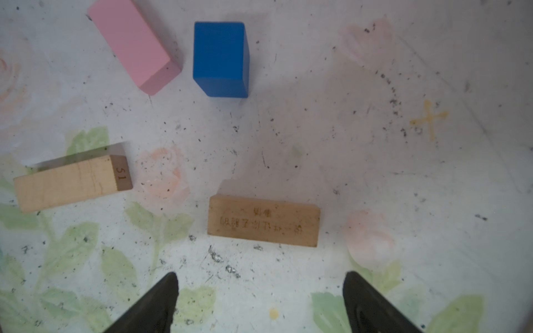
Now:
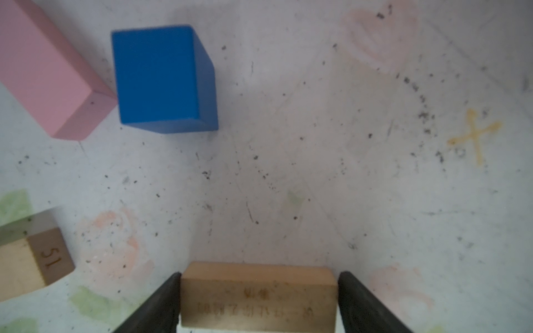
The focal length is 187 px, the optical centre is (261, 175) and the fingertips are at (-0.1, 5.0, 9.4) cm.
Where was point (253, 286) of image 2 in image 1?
[260, 206]
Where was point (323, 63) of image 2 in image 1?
[325, 59]
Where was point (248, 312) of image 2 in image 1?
[255, 225]
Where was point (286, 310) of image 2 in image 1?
[283, 226]
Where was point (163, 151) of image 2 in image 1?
[207, 109]
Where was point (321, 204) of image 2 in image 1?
[316, 158]
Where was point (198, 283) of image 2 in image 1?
[222, 202]
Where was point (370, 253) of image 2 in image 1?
[348, 199]
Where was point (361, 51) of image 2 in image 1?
[352, 53]
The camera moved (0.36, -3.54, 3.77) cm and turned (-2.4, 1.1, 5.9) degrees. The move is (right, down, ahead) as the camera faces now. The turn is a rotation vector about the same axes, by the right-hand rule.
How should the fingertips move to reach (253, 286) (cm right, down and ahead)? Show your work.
Match in image 1: (260, 206)
Lens distortion: small
Without the rotation = (260, 206) rotated by (2.4, -1.1, -5.9) degrees = (259, 198)
Parallax in y = 198 - 286 = -88 px
Pixels from centre = 198 - 175 = 23 px
Depth = (focal length * move down - pixels from centre * move ahead) / parallax = (187 * (-3.54) - 23 * 3.77) / (-88) = (-661.98 - 86.71) / (-88) = -748.69 / (-88) = 8.5 cm
Right of the camera ~ -0.4 cm
Down from the camera ~ 4.7 cm
From the fingertips = (right, down, depth) - fingertips = (-0.4, 4.7, 8.5) - (-0.1, 5.0, 9.4) = (-0.3, -0.3, -0.9) cm
Between the fingers? yes
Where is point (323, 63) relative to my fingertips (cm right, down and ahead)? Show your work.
Match in image 1: (325, 59)
Lens distortion: small, but non-square pixels can throw off triangulation
Estimated depth ~ 9.2 cm
Right of the camera ~ 3.1 cm
Down from the camera ~ -5.2 cm
From the fingertips = (right, down, depth) - fingertips = (3.1, -5.2, 9.2) - (-0.1, 5.0, 9.4) = (3.2, -10.2, -0.2) cm
Between the fingers? no
